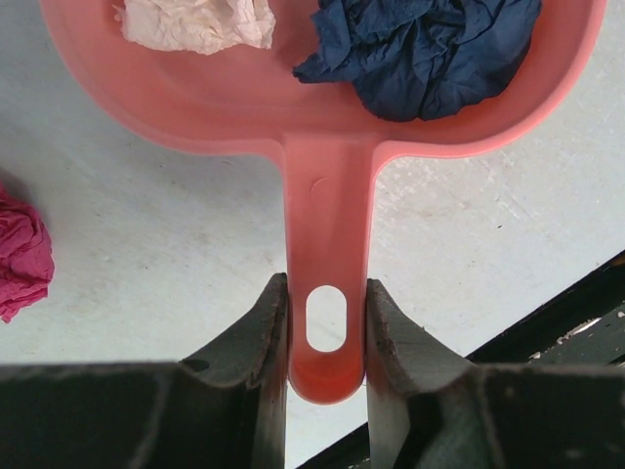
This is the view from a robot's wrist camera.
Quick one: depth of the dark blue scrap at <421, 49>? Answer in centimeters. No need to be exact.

12 centimeters

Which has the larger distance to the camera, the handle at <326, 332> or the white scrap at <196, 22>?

The handle

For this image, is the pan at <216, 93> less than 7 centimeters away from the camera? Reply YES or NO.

NO

